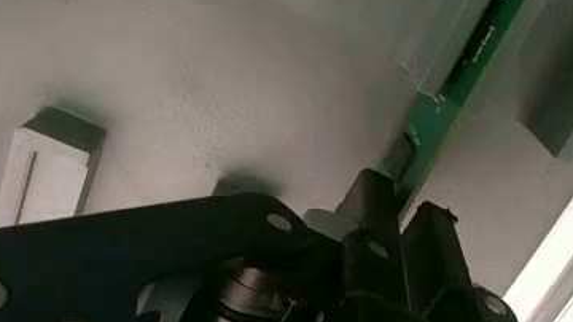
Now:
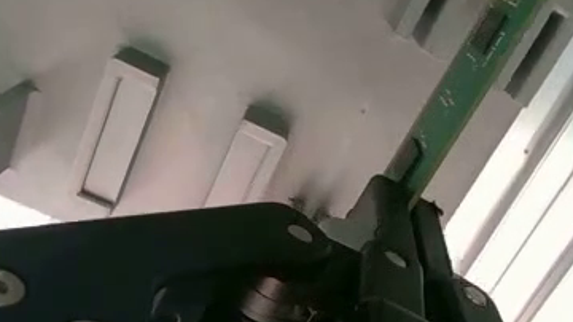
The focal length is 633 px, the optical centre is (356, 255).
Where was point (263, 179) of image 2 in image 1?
hidden
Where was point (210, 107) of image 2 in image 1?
[167, 186]
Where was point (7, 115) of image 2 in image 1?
out of view
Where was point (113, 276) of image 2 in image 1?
on the gripper
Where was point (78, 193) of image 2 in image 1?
out of view
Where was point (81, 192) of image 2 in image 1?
out of view
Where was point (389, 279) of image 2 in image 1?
on the gripper
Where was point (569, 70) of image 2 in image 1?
out of view
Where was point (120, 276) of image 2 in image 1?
on the gripper
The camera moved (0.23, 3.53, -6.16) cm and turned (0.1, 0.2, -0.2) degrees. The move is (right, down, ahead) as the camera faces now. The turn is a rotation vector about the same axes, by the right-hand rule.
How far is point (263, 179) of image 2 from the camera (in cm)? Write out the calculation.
In image 1: hidden, so can't triangulate
Depth by eye: about 23.2 cm
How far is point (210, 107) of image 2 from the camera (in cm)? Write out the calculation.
In image 1: (167, 186)
Lens distortion: small
Without the rotation = (167, 186) rotated by (-0.1, -0.2, 0.2) degrees = (165, 186)
Parallax in y = 186 - 107 = 79 px
Pixels from centre = 186 - 255 = -69 px
Depth = (focal length * move down - pixels from centre * move ahead) / parallax = (633 * 3.53 - (-69) * (-6.16)) / 79 = (2234.49 - 425.04) / 79 = 1809.45 / 79 = 22.9 cm
